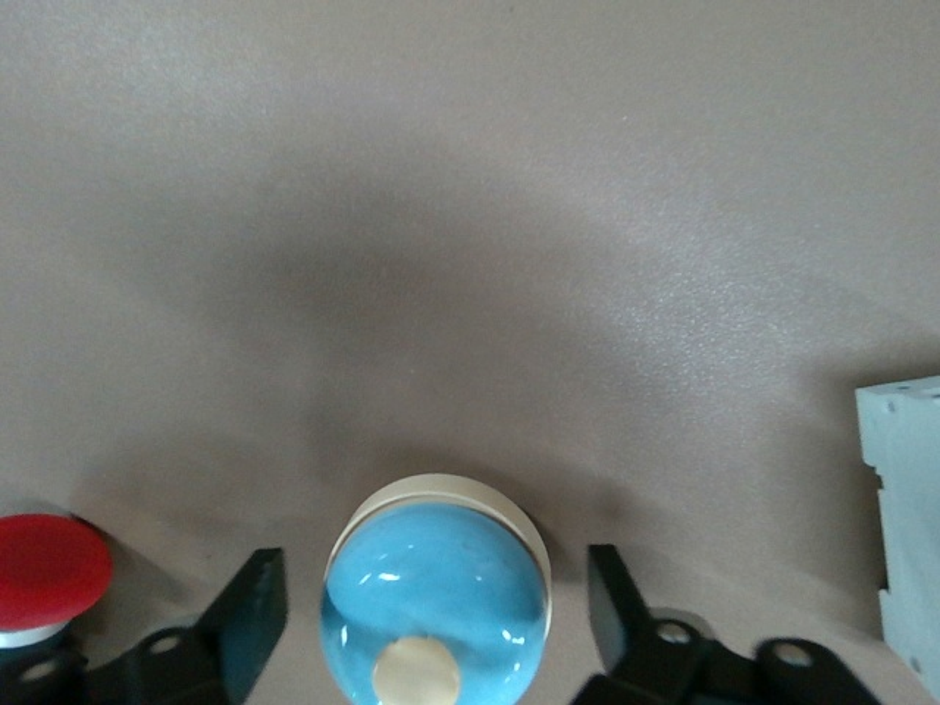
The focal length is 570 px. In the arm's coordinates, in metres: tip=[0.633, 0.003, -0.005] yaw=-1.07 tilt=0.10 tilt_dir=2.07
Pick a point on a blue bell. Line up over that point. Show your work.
Blue bell: pixel (436, 602)
Spot straight below the gripper: (436, 561)
Error right in the picture ≈ 0.005 m
Error up in the picture ≈ 0.007 m (measured parallel to the ground, though from here the point appears below the landing spot)
Picture right, in the arm's axes = (cos(yaw), sin(yaw)) = (cos(-1.07), sin(-1.07)) = (0.480, -0.877)
Picture up, in the arm's axes = (-sin(yaw), cos(yaw)) = (0.877, 0.480)
Move = error right × picture right + error up × picture up = 0.005 × (0.480, -0.877) + 0.007 × (0.877, 0.480) = (0.009, -0.001) m
Goal = tip + move = (0.633, 0.003) + (0.009, -0.001) = (0.642, 0.002) m
Distance to move = √(0.009² + (-0.001)²) = 0.009 m
Lined up to begin with (within 0.02 m)? 0.009 < 0.02, so yes
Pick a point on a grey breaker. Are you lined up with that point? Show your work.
Grey breaker: pixel (904, 514)
Spot straight below the gripper: (436, 561)
Error right in the picture ≈ 0.115 m
Error up in the picture ≈ 0.023 m
Picture right, in the arm's axes = (cos(yaw), sin(yaw)) = (cos(-1.07), sin(-1.07)) = (0.480, -0.877)
Picture up, in the arm's axes = (-sin(yaw), cos(yaw)) = (0.877, 0.480)
Move = error right × picture right + error up × picture up = 0.115 × (0.480, -0.877) + 0.023 × (0.877, 0.480) = (0.075, -0.090) m
Goal = tip + move = (0.633, 0.003) + (0.075, -0.090) = (0.708, -0.087) m
Distance to move = √(0.075² + (-0.090)²) = 0.117 m
Lined up (within 0.02 m)? 0.117 ≥ 0.02, so no
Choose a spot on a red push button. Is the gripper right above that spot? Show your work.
Red push button: pixel (44, 575)
Spot straight below the gripper: (436, 561)
Error right in the picture ≈ -0.103 m
Error up in the picture ≈ 0.004 m
Picture right, in the arm's axes = (cos(yaw), sin(yaw)) = (cos(-1.07), sin(-1.07)) = (0.480, -0.877)
Picture up, in the arm's axes = (-sin(yaw), cos(yaw)) = (0.877, 0.480)
Move = error right × picture right + error up × picture up = -0.103 × (0.480, -0.877) + 0.004 × (0.877, 0.480) = (-0.046, 0.092) m
Goal = tip + move = (0.633, 0.003) + (-0.046, 0.092) = (0.587, 0.095) m
Distance to move = √((-0.046)² + 0.092²) = 0.103 m
Lined up (within 0.02 m)? 0.103 ≥ 0.02, so no
